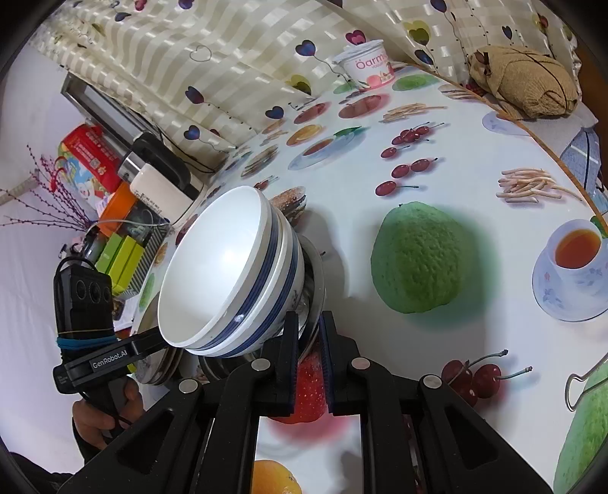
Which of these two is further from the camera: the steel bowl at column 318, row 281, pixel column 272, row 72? pixel column 272, row 72
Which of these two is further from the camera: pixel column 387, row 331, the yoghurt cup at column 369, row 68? the yoghurt cup at column 369, row 68
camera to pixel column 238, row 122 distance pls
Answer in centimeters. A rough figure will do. 56 cm
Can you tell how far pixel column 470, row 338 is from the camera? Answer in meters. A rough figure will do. 0.10 m
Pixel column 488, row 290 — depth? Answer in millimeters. 106 mm
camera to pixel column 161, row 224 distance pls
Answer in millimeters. 637 mm
